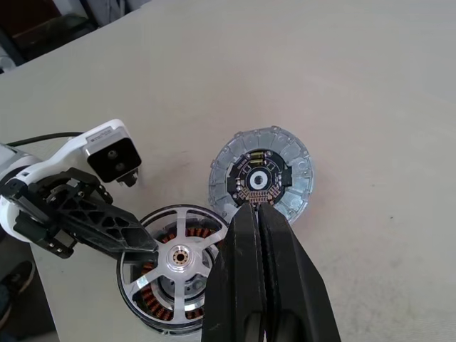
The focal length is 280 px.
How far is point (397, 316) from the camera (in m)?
0.192
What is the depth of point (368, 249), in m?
0.223
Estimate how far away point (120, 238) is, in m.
0.179
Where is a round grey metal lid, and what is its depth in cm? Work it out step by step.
Location: (274, 140)
Opposite edges: (211, 172), (313, 175)
Apparent size = sqrt((313 - 211)**2 + (175 - 172)**2) = 102 px
Actual size ~ 8.6 cm
Distance = focal length * actual size / apparent size = 280 * 8.6 / 102 = 23.6 cm
